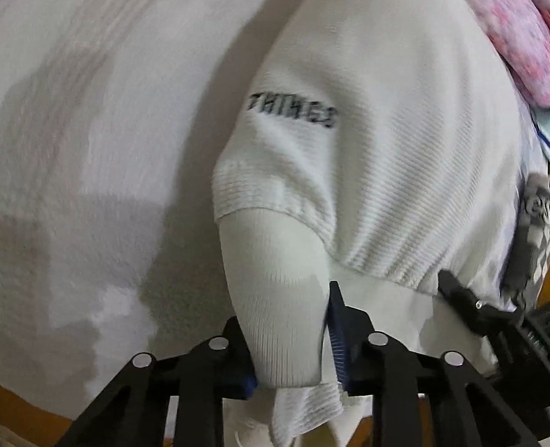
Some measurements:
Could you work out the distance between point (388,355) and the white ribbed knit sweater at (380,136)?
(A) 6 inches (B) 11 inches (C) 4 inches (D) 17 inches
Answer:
(C) 4 inches
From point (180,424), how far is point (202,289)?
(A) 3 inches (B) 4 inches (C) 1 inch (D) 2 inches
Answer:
(B) 4 inches
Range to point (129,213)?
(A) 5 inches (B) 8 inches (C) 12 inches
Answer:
(A) 5 inches
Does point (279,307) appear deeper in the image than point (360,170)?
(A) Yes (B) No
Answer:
(B) No
